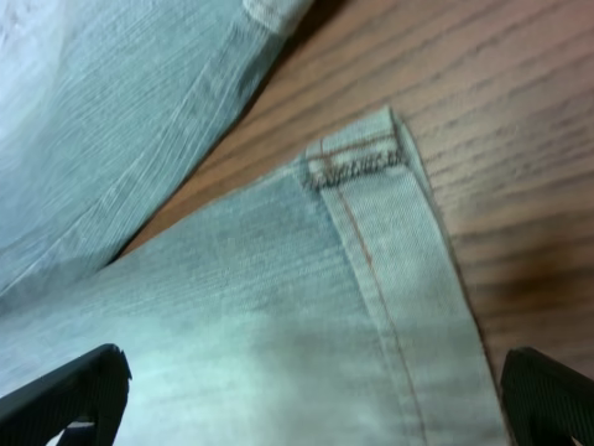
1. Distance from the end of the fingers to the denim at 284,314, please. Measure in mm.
72 millimeters
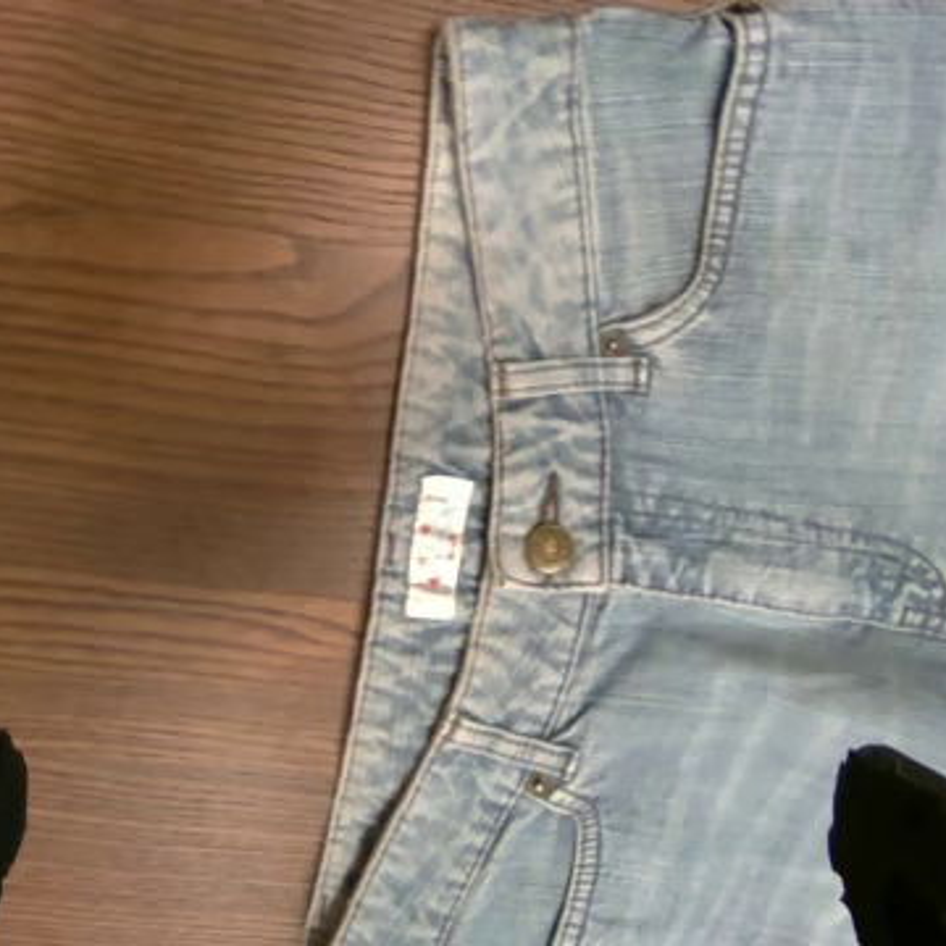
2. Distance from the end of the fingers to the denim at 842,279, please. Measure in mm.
270 millimeters
